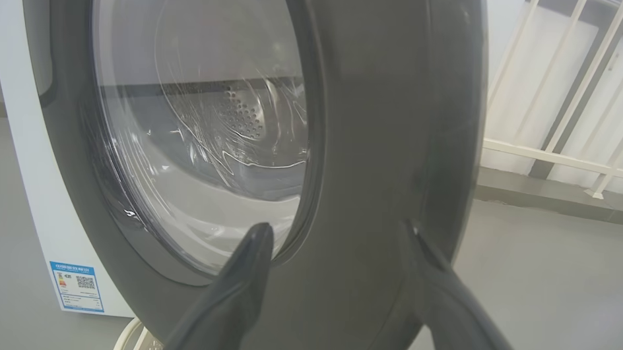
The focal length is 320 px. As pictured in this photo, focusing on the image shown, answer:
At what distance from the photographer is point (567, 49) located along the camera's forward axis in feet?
4.165

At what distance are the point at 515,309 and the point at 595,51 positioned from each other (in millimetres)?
1218

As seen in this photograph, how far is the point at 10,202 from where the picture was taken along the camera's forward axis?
0.866 meters

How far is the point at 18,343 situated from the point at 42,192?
282 millimetres

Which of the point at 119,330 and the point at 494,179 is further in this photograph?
the point at 494,179

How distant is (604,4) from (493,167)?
823mm

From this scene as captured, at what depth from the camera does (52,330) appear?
1.864ft

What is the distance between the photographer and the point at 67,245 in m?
0.515

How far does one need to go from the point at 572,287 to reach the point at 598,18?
1110mm

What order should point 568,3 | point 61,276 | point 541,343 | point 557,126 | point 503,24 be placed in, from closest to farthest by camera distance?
point 503,24, point 61,276, point 541,343, point 568,3, point 557,126

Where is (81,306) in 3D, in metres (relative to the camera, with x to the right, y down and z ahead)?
(-0.394, 0.227, 0.572)

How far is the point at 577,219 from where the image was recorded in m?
1.374

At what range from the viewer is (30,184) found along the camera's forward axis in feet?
1.541

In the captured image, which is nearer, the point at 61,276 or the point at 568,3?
the point at 61,276

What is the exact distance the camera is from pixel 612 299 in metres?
0.873

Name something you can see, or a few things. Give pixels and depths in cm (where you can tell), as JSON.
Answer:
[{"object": "white railing", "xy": [616, 74], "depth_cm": 128.1}, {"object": "door", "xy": [371, 140]}]

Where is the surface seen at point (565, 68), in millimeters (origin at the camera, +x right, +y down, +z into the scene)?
(1104, -468, 1303)

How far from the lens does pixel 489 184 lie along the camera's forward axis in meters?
1.411
